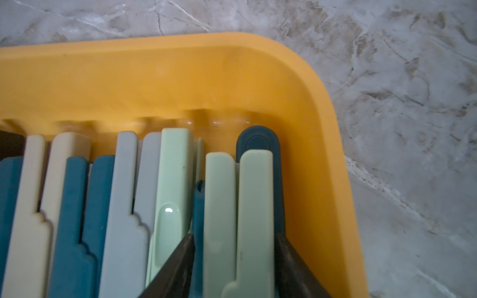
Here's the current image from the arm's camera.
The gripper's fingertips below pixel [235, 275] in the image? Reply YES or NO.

NO.

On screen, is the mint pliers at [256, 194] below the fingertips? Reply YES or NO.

NO.

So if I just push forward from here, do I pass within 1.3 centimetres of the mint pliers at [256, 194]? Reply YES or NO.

NO.

